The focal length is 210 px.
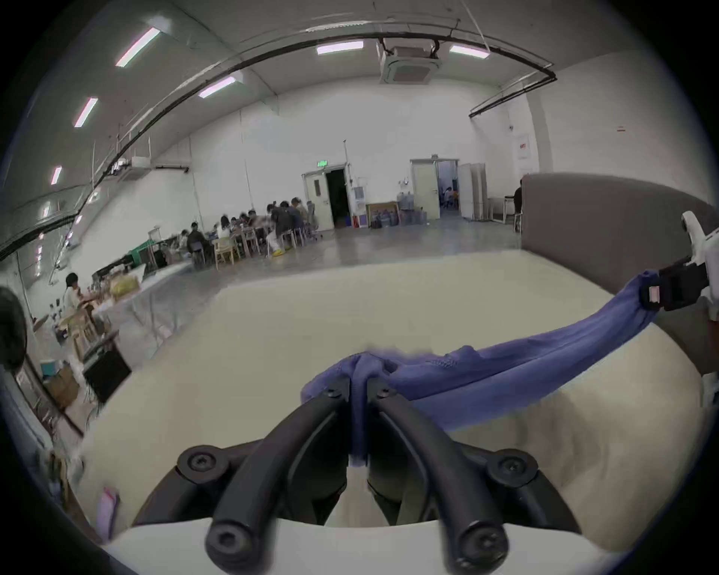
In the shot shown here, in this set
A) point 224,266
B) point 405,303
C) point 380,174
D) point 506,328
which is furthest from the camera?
point 380,174

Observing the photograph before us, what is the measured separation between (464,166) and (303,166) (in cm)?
517.5

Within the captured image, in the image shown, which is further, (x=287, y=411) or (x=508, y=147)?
(x=508, y=147)

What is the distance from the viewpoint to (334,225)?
283.22 inches

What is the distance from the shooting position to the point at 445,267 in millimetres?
1016

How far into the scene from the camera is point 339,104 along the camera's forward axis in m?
5.24

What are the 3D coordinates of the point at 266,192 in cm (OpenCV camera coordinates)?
(-318.5, -328.0, 635.9)

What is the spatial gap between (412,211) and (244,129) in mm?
6519

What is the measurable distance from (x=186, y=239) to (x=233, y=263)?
181.0 centimetres

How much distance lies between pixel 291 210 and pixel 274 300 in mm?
4312

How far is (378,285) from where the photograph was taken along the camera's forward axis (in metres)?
0.92

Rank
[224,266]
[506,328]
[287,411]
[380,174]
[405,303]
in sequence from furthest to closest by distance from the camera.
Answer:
[380,174] > [224,266] > [405,303] > [506,328] > [287,411]

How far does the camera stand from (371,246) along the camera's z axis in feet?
13.63

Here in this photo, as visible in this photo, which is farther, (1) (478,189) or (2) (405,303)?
(1) (478,189)

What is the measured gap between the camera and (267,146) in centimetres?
572.3

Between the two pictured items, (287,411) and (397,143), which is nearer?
(287,411)

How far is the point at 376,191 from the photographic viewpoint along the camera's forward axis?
646.8 centimetres

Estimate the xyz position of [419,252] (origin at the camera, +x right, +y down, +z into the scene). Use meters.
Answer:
(1.007, -0.602, 3.433)

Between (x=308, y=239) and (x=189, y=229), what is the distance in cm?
558.5

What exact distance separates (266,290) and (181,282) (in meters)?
4.80

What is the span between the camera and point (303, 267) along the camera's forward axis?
338.8cm

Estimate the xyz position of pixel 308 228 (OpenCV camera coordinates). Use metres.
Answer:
(-1.373, -1.605, 5.406)

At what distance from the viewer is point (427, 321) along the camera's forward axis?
61.2 cm
